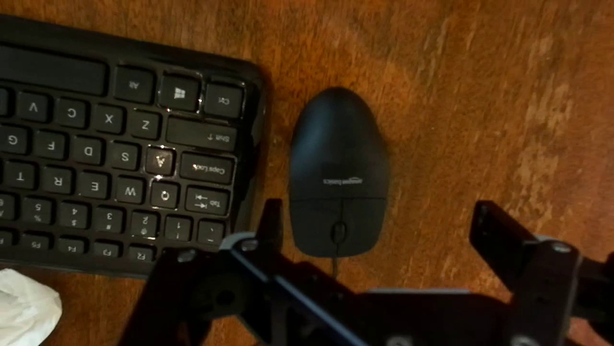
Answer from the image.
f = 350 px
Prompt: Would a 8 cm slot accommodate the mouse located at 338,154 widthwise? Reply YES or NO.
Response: YES

